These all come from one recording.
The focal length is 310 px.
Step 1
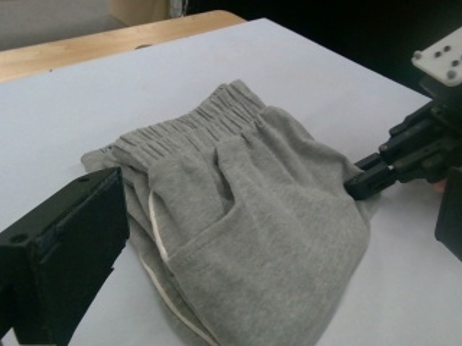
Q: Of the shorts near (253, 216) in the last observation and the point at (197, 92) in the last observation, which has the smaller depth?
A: I'd say the shorts near (253, 216) in the last observation.
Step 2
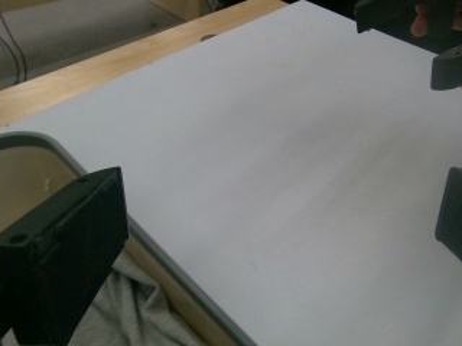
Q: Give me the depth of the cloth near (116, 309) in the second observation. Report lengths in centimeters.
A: It's about 21.0 centimeters away.
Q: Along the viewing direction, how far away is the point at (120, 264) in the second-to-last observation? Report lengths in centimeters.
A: I'd say 21.1 centimeters.
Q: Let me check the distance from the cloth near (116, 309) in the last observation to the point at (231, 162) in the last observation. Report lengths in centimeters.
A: Somewhere around 19.3 centimeters.
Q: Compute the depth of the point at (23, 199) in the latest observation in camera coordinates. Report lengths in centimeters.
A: About 27.0 centimeters from the camera.
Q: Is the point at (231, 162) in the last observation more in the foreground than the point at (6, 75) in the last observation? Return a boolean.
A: true
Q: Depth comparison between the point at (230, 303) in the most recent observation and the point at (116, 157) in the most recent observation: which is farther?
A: The point at (116, 157) in the most recent observation is farther.
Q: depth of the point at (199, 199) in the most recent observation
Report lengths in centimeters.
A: Roughly 32.0 centimeters.
